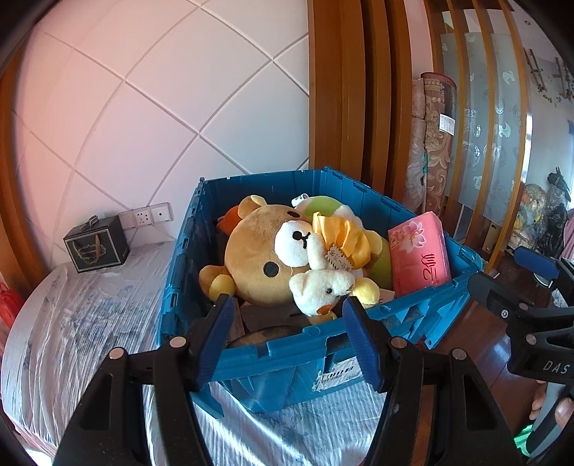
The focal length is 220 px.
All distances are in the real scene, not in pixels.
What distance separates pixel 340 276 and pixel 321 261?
2.2 cm

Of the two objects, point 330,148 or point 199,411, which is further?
point 330,148

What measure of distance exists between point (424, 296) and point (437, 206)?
111.3 cm

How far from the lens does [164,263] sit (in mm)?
696

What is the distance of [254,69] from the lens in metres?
0.688

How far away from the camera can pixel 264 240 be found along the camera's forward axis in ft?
0.750

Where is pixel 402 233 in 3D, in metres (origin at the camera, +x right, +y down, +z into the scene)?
(0.176, -0.001, 0.304)

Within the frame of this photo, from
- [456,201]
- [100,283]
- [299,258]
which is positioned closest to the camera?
[299,258]

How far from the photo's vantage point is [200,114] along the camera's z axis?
2.338 feet

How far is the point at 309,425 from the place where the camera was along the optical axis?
276 mm

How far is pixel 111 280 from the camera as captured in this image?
59.2cm

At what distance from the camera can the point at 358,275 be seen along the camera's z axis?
0.698ft

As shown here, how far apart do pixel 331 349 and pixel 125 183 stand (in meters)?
0.944

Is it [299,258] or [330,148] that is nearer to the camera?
[299,258]

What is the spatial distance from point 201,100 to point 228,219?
0.526 meters

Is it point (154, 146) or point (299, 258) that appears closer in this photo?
point (299, 258)

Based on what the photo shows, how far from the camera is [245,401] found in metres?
0.228

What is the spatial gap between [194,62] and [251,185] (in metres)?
0.564

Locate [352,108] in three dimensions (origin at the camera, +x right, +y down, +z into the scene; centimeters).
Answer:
(25.3, -48.5, 73.6)

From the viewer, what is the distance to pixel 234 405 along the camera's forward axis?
311 millimetres

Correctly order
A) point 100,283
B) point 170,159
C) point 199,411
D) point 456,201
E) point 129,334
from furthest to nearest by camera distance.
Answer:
point 456,201 → point 170,159 → point 100,283 → point 129,334 → point 199,411

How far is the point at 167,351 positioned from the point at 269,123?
0.893 metres

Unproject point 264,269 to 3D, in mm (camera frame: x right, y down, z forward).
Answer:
(-23, 37, 222)
